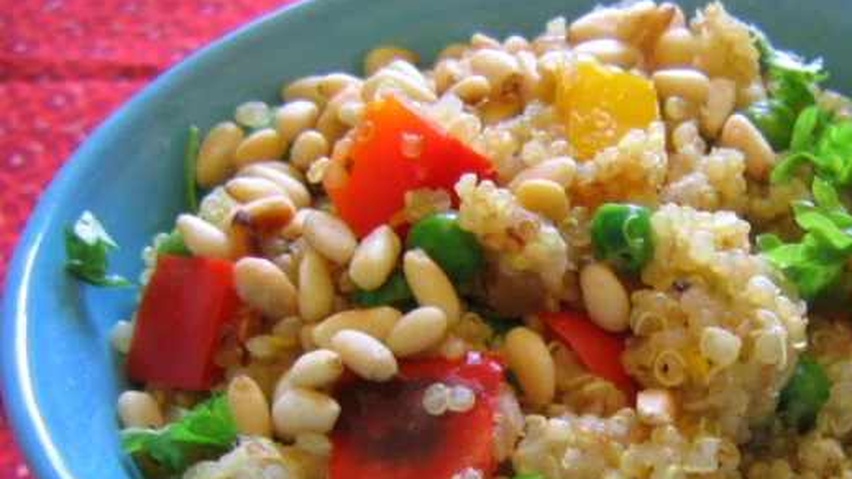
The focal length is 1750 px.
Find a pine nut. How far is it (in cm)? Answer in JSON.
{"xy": [357, 322], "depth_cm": 23.7}
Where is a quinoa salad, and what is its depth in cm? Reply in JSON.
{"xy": [591, 353], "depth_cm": 23.8}
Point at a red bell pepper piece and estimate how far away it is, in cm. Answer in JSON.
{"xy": [412, 437], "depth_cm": 22.8}
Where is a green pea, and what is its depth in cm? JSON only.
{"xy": [805, 392], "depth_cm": 24.1}
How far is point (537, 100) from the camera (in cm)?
26.3
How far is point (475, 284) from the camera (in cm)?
24.3
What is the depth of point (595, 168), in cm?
24.3
